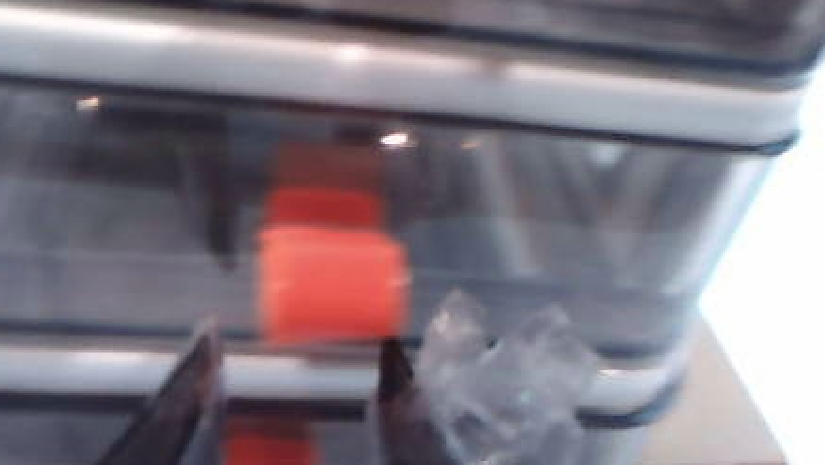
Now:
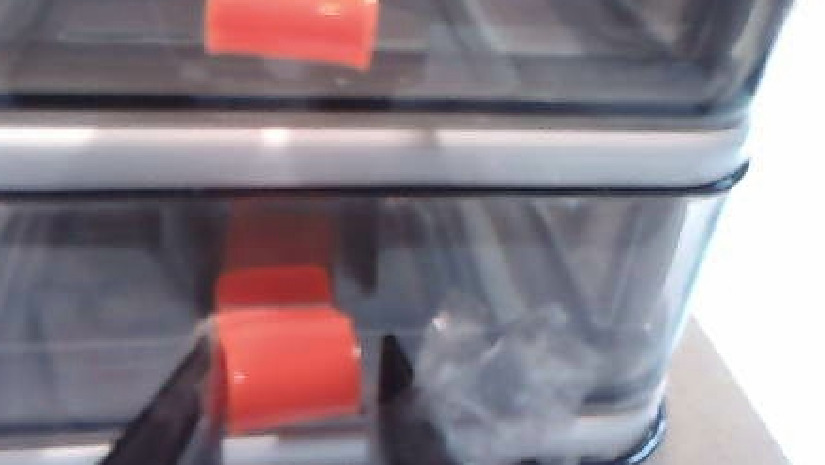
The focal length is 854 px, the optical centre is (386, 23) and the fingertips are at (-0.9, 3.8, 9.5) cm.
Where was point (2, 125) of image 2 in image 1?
[84, 13]
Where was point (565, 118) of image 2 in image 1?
[636, 62]
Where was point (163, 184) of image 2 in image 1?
[232, 89]
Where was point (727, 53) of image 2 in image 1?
[796, 19]
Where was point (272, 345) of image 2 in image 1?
[316, 263]
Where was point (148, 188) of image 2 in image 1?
[215, 92]
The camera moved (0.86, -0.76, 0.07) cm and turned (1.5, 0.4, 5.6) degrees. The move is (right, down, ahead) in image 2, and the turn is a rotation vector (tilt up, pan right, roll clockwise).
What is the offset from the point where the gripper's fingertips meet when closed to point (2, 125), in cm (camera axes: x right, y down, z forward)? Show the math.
Match in image 1: (84, 13)
Lens distortion: small
Without the rotation = (84, 13) rotated by (-1.5, -0.4, -5.6) degrees = (79, 65)
Shift in x = 79 − 2 = 77 px
Pixels from centre = 79 − 386 = -307 px
Depth = (focal length × move right − pixels from centre × move ahead) / shift = (854 × 0.86 − (-307) × 0.07) / 77 = (734.44 − (-21.49)) / 77 = 755.93 / 77 = 9.8 cm
Right of the camera = (x − centre x) × depth / focal length = (2 − 386) × 9.8 / 854 = -4.4 cm
Down from the camera = (y − centre y) × depth / focal length = (125 − 23) × 9.8 / 854 = 1.2 cm
Offset = (right, down, depth) − fingertips = (-4.4, 1.2, 9.8) − (-0.9, 3.8, 9.5) = (-3.5, -2.6, 0.3) cm
Between the fingers? no
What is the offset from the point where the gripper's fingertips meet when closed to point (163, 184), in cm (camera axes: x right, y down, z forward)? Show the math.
Match in image 1: (232, 89)
Lens distortion: small
Without the rotation = (232, 89) rotated by (-1.5, -0.4, -5.6) degrees = (234, 127)
Shift in x = 234 − 163 = 71 px
Pixels from centre = 234 − 386 = -152 px
Depth = (focal length × move right − pixels from centre × move ahead) / shift = (854 × 0.86 − (-152) × 0.07) / 71 = (734.44 − (-10.64)) / 71 = 745.08 / 71 = 10.5 cm
Right of the camera = (x − centre x) × depth / focal length = (163 − 386) × 10.5 / 854 = -2.7 cm
Down from the camera = (y − centre y) × depth / focal length = (184 − 23) × 10.5 / 854 = 2.0 cm
Offset = (right, down, depth) − fingertips = (-2.7, 2.0, 10.5) − (-0.9, 3.8, 9.5) = (-1.8, -1.8, 1.0) cm
Between the fingers? no
